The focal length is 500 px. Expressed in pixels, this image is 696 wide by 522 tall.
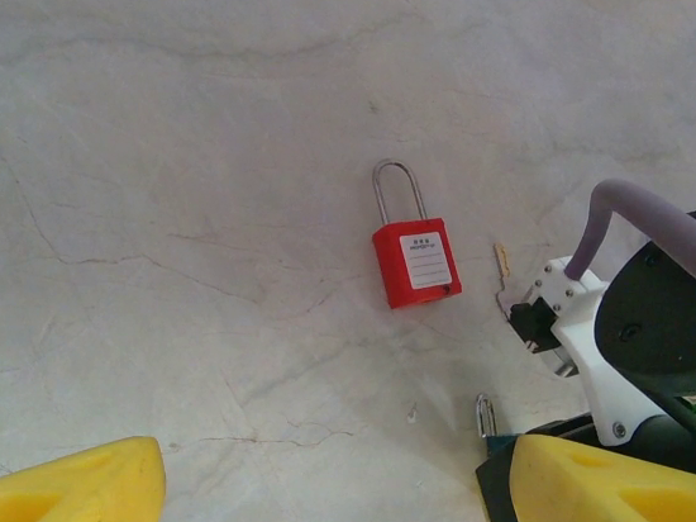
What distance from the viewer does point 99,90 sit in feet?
0.816

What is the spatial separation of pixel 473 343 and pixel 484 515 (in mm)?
94

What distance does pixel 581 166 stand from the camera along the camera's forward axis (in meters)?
0.385

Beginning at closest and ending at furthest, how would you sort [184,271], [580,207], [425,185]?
[184,271], [425,185], [580,207]

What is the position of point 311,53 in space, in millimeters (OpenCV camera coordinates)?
(-22, -128, 309)

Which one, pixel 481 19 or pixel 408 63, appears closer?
pixel 408 63

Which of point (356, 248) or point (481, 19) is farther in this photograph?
point (481, 19)

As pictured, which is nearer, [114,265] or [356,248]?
[114,265]

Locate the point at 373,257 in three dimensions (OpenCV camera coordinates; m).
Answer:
(0.015, -0.002, 0.288)

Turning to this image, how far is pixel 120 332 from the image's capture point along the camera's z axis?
8.76 inches

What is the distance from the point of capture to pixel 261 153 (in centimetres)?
27.6

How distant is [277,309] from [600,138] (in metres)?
0.306

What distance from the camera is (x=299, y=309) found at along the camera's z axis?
261mm

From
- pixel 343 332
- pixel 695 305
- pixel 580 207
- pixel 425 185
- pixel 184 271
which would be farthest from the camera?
pixel 580 207

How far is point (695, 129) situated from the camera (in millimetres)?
465

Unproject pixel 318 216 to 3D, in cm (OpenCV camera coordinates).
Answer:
(-1.7, -2.5, 28.0)

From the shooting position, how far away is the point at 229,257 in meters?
0.253

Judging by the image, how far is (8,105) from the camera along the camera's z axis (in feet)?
0.751

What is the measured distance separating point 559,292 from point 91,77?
25.0cm

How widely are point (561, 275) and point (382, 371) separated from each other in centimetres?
10.4

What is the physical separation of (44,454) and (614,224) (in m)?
0.392

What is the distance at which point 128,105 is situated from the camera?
0.829ft

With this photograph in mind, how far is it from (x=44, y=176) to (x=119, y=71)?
0.227 ft
